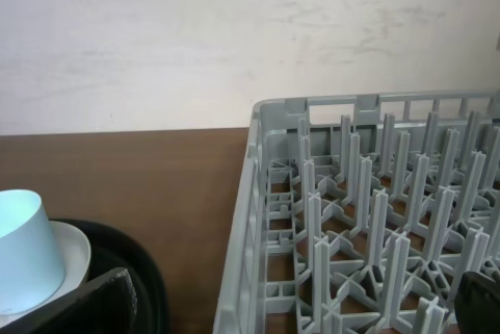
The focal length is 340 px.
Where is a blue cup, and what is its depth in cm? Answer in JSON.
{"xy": [12, 258], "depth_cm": 25.2}
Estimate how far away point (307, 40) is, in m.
0.556
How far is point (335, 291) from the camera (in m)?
0.284
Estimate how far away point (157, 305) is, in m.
0.276
